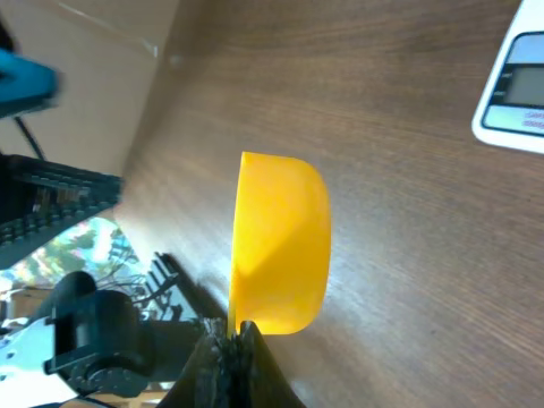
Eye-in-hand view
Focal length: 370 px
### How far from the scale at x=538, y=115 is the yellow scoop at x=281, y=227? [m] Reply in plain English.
The estimated distance from the scale at x=538, y=115 to the yellow scoop at x=281, y=227 is 0.19 m.

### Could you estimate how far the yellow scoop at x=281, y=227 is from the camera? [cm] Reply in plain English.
From the lens, the yellow scoop at x=281, y=227 is about 10 cm away.

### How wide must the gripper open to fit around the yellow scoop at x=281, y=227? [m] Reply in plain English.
The span of the yellow scoop at x=281, y=227 from edge to edge is 0.03 m.

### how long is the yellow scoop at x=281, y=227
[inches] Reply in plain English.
The estimated length of the yellow scoop at x=281, y=227 is 2 in.

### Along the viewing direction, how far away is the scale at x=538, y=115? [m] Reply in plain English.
The distance from the camera to the scale at x=538, y=115 is 0.20 m.

